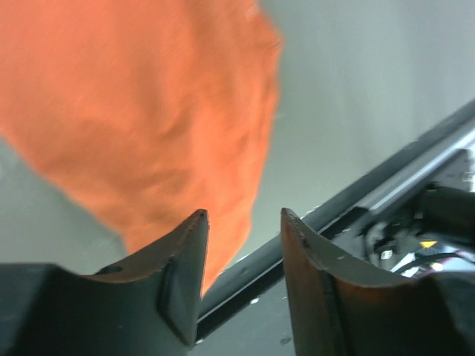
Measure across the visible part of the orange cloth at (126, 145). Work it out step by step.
Real span ~ 15.2 cm
Edge pixels: (12, 145), (267, 145)
Span in the image = 267 - 12 = 255 px
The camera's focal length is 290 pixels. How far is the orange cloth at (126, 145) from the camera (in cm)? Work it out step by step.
Depth = focal length * real span / span in the image = 290 * 15.2 / 255 = 17.3 cm
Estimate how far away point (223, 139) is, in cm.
20.0
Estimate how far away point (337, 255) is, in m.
0.086
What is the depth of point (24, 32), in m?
0.138
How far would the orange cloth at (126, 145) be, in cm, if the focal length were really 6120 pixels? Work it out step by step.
Depth = focal length * real span / span in the image = 6120 * 15.2 / 255 = 364.8 cm
